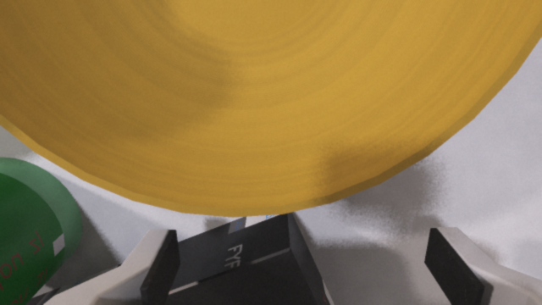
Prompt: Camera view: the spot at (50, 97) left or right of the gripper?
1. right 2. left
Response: 2. left

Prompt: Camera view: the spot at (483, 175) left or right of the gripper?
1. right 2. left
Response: 1. right

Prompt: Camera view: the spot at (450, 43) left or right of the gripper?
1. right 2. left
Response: 1. right

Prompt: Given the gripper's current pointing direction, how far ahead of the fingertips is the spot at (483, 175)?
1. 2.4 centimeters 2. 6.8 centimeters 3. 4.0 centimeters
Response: 3. 4.0 centimeters

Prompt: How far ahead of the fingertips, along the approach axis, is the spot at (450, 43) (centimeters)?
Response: 1.2 centimeters

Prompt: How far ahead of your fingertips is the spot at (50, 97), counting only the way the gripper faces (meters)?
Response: 0.006 meters

